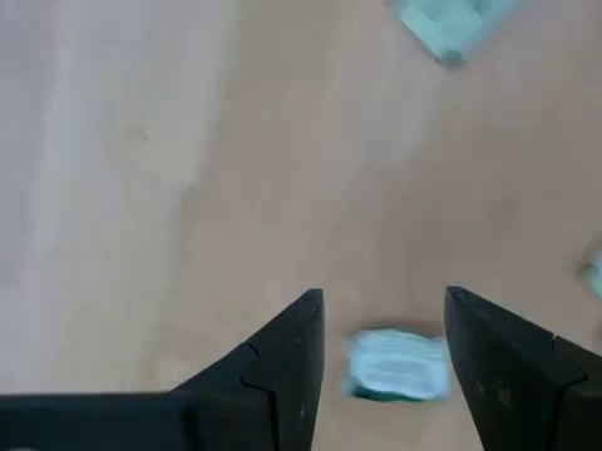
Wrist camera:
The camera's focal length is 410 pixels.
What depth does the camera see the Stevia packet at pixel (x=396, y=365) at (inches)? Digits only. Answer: 6.9
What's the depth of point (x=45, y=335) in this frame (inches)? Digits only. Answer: 9.5
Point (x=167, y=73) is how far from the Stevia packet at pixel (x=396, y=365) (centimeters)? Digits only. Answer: 16.8
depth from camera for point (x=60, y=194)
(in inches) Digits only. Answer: 8.8
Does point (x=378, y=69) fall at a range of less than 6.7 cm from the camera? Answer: no
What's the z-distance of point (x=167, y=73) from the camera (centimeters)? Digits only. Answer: 19.3
